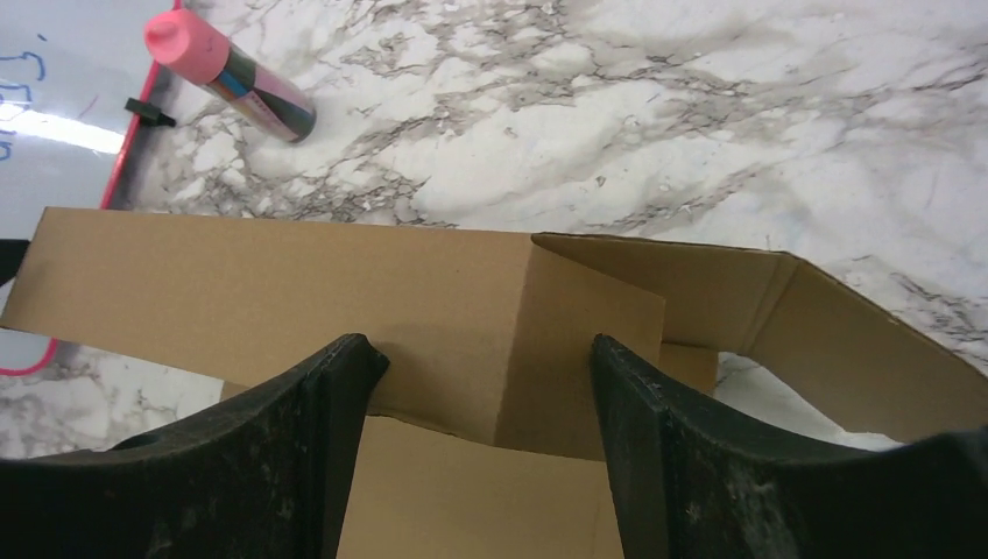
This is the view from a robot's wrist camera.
TCP to the pink-capped marker at (190, 47) along tool axis (inches) = 10.1
sideways alignment to the paper box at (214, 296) (inches; positive means right) = -3.8
forward distance from fingertips along the gripper's pointing direction to the paper box (inches) = 1.2
